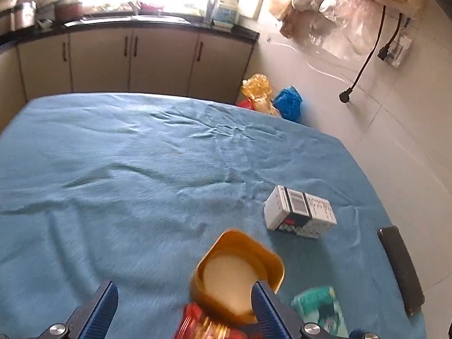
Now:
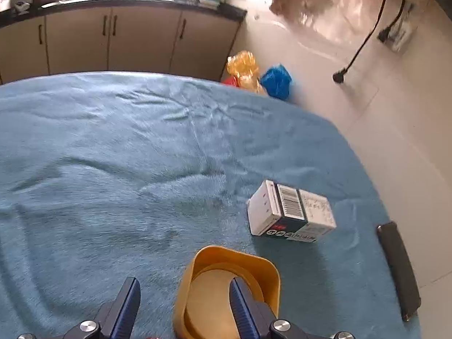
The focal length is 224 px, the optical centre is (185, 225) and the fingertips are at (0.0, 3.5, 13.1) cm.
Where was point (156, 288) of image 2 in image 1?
[192, 266]
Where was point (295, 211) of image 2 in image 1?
[301, 208]
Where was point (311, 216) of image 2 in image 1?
[314, 213]
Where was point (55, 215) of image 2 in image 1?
[107, 208]
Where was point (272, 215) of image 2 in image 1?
[283, 211]
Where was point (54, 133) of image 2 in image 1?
[100, 143]
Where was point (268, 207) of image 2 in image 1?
[279, 205]
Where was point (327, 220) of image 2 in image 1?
[328, 217]
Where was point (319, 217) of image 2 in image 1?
[322, 215]
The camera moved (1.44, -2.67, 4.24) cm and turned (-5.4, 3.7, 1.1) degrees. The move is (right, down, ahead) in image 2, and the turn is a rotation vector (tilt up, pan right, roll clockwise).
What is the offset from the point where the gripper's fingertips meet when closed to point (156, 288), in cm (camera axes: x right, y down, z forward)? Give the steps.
Same point in image 1: (192, 266)
Lens distortion: small
Corrected for the turn = (192, 266) rotated by (5.4, -3.7, -1.1) degrees = (178, 244)
Disparity in y = 244 - 288 = -44 px
Pixels from centre = 244 - 225 = 19 px
Depth = (focal length × move down - pixels from centre × move ahead) / disparity = (224 × (-2.67) - 19 × 4.24) / (-44) = (-598.08 - 80.56) / (-44) = -678.64 / (-44) = 15.4 cm
Right of the camera ≈ -2.1 cm
Down from the camera ≈ 4.5 cm
From the fingertips = (right, down, depth) - fingertips = (-2.1, 4.5, 15.4) - (0.0, 3.5, 13.1) = (-2.1, 1.0, 2.3) cm
Is that point where the fingertips would close? no
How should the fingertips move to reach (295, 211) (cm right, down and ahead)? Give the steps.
Same point in image 1: (301, 208)
Lens distortion: large, but it mostly cancels out here
Corrected for the turn = (301, 208) rotated by (5.4, -3.7, -1.1) degrees = (284, 185)
Disparity in y = 185 - 211 = -26 px
Pixels from centre = 185 - 225 = -40 px
Depth = (focal length × move down - pixels from centre × move ahead) / disparity = (224 × (-2.67) - (-40) × 4.24) / (-26) = (-598.08 - (-169.6)) / (-26) = -428.48 / (-26) = 16.5 cm
Right of the camera ≈ 8.9 cm
Down from the camera ≈ -1.1 cm
From the fingertips = (right, down, depth) - fingertips = (8.9, -1.1, 16.5) - (0.0, 3.5, 13.1) = (8.9, -4.6, 3.4) cm
Is that point where the fingertips would close? no
